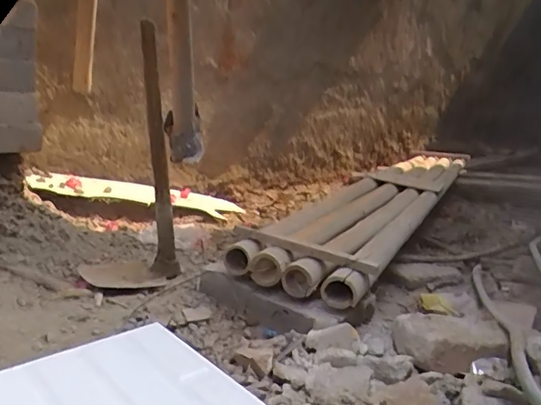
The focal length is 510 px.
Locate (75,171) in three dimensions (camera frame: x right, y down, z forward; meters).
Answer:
(-0.701, -0.113, 1.835)

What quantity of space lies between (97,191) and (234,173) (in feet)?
2.165

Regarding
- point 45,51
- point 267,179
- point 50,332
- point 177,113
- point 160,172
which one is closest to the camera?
point 50,332

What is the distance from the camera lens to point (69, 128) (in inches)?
69.71

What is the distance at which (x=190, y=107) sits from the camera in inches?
53.77

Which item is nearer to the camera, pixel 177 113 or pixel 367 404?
pixel 367 404

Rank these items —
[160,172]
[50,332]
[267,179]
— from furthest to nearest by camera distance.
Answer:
1. [267,179]
2. [160,172]
3. [50,332]

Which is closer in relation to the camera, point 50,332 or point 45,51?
point 50,332

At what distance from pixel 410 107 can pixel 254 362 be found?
5.732ft

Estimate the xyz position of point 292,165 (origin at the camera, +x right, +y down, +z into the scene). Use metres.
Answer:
(0.104, -0.177, 2.407)

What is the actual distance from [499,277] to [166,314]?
3.144ft

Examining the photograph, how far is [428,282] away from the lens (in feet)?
4.535

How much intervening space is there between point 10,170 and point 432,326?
1.028 m

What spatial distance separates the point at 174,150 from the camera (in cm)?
141.5

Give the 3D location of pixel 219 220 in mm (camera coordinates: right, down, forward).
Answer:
(-188, 65, 1878)

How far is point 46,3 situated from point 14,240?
795 mm

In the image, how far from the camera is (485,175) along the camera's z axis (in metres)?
2.737

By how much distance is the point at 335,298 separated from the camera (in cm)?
103.3

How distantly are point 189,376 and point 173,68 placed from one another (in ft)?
2.778

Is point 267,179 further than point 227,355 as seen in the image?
Yes

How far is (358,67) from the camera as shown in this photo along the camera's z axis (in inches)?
88.63

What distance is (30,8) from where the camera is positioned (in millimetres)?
1127

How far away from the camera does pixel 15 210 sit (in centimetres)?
122.2
